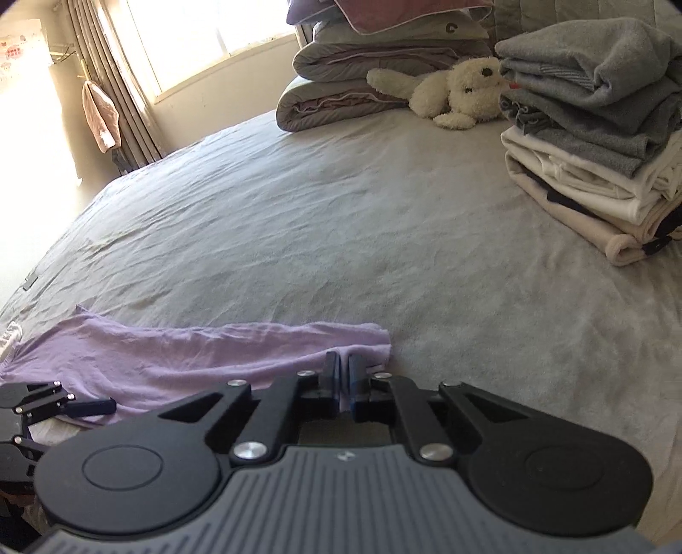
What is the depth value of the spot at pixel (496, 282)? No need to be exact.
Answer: 22 cm
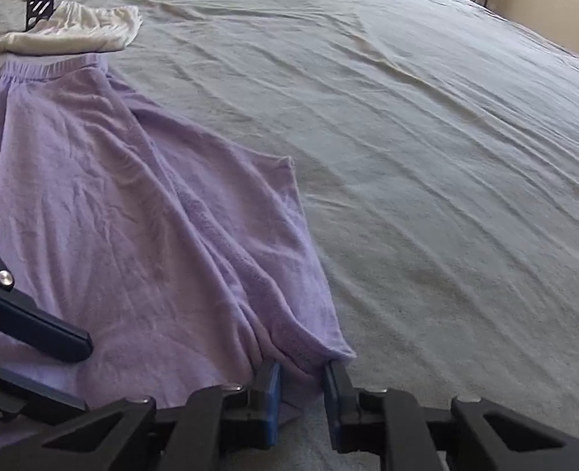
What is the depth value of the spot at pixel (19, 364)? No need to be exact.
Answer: 15 cm
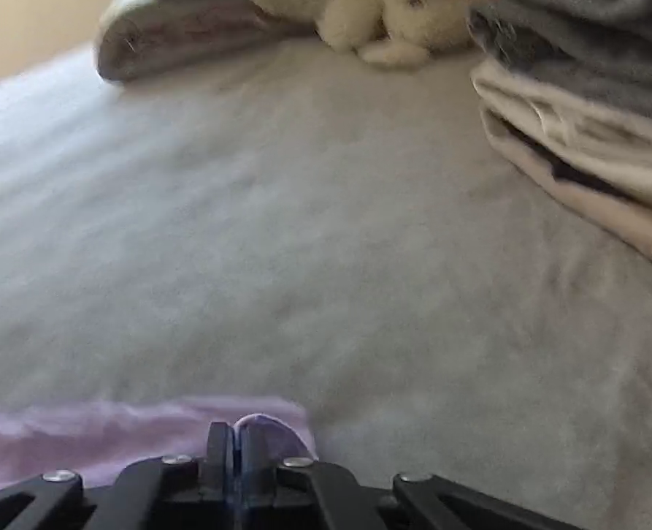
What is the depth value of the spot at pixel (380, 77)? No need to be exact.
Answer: 52 cm
